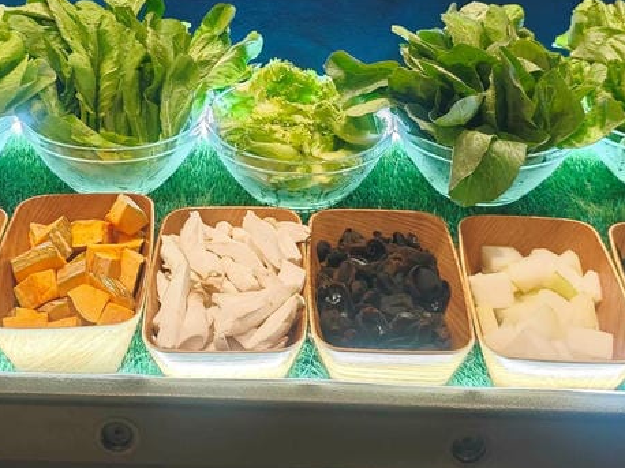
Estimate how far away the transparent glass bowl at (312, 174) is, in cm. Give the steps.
Opposite edges: (208, 141), (392, 144)
Real size ≈ 23.0 cm
Size in the image = √((392 - 208)² + (144 - 141)²) = 184 px
Focal length ≈ 1090 px
Distance from the camera = focal length · real size / size in the image = 1090 · 23.0 / 184 = 136.2 cm
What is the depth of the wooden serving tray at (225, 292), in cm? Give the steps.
Opposite edges: (224, 206), (223, 378)
Real size ≈ 17.5 cm
Size in the image = √((224 - 223)² + (378 - 206)²) = 172 px
Distance from the camera = focal length · real size / size in the image = 1090 · 17.5 / 172 = 110.9 cm
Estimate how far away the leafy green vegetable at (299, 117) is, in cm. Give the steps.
Opposite edges: (218, 95), (385, 136)
Real size ≈ 21.1 cm
Size in the image = √((385 - 218)² + (136 - 95)²) = 172 px
Distance from the camera = focal length · real size / size in the image = 1090 · 21.1 / 172 = 133.7 cm
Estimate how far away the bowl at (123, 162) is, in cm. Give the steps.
Opposite edges: (23, 134), (202, 129)
Real size ≈ 22.7 cm
Size in the image = √((202 - 23)² + (134 - 129)²) = 179 px
Distance from the camera = focal length · real size / size in the image = 1090 · 22.7 / 179 = 138.2 cm
